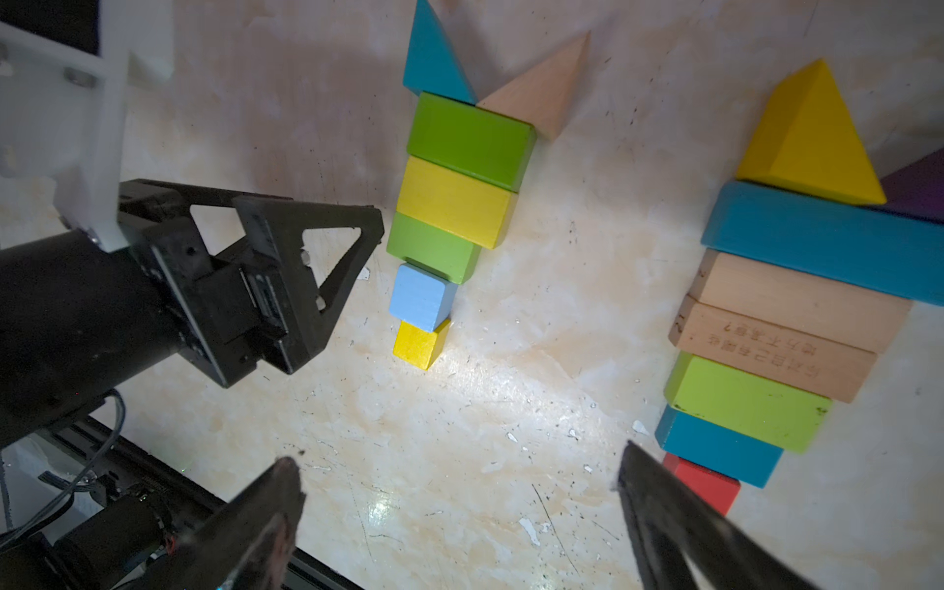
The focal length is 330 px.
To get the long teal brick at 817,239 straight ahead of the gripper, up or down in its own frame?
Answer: Up
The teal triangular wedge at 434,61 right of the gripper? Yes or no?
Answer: No
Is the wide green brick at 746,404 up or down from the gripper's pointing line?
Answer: Down
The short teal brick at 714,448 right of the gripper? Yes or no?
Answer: Yes
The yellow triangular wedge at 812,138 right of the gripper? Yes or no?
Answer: Yes
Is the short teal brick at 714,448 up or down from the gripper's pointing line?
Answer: Down
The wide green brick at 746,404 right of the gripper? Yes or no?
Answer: Yes
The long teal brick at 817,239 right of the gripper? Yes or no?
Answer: Yes
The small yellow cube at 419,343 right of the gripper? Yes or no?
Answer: No
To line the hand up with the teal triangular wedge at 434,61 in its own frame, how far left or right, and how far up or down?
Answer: 0.6 inches to the left, 4.2 inches up
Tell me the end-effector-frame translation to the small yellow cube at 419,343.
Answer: 1.1 inches to the left, 1.3 inches down, 4.1 inches forward
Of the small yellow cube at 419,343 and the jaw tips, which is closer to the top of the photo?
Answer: The small yellow cube at 419,343
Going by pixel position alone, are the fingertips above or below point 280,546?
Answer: Above
